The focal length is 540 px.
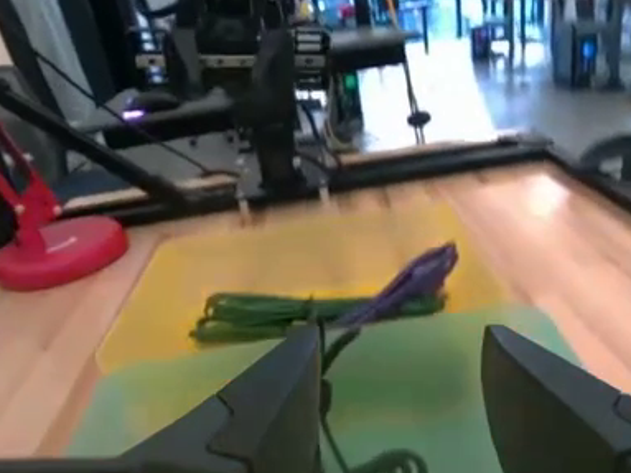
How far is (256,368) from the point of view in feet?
0.27

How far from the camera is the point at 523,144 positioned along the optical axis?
0.75m

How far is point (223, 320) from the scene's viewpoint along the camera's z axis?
43.2 cm

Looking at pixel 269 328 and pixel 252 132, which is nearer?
pixel 269 328

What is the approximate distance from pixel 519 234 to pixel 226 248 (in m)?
0.29

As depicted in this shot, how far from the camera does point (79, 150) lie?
2.281 ft

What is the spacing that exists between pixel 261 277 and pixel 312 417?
0.43 meters

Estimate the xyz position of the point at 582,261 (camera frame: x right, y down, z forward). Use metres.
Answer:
(0.242, 0.022, 0.465)

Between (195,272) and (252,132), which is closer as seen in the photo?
(195,272)

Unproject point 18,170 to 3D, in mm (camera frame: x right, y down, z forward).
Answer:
(-329, -73, 622)

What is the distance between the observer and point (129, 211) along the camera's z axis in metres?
0.74

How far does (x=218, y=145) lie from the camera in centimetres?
119.7

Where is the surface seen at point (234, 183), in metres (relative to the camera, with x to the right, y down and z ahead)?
(-0.114, -0.075, 0.782)

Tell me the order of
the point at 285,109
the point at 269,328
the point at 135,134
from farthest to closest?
the point at 135,134 > the point at 285,109 > the point at 269,328

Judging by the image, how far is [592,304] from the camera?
1.320ft

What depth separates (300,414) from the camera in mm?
80

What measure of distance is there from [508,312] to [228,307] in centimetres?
22.7

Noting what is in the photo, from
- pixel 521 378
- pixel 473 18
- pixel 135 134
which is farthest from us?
pixel 473 18

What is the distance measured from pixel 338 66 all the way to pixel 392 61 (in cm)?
12.5

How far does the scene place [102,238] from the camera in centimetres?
64.7

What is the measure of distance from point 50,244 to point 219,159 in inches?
22.91

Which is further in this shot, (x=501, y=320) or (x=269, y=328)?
(x=269, y=328)

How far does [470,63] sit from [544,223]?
16.662 feet
